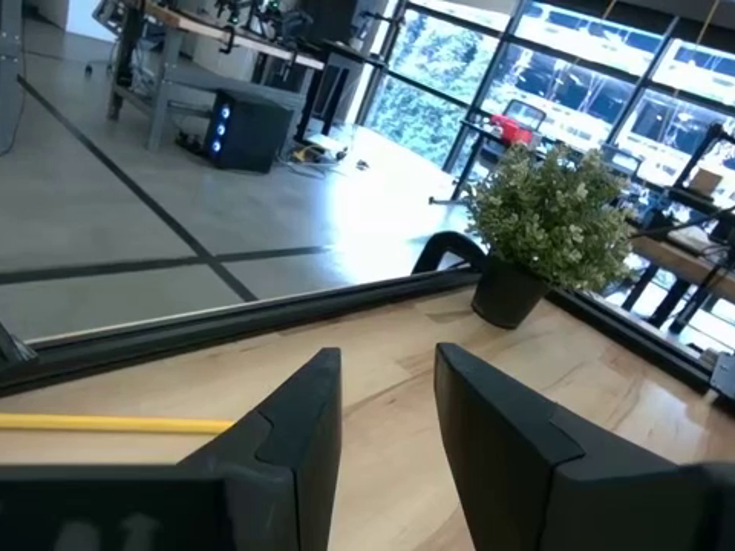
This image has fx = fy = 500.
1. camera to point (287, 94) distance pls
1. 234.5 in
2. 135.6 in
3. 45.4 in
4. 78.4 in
2. 135.6 in
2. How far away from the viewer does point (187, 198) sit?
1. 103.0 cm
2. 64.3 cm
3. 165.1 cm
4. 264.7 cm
4. 264.7 cm
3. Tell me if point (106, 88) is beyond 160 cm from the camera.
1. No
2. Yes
2. Yes
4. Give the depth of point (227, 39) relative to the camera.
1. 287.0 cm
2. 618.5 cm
1. 287.0 cm
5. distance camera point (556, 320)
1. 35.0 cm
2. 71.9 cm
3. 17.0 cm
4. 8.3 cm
2. 71.9 cm
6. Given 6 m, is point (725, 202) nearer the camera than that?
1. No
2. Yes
2. Yes
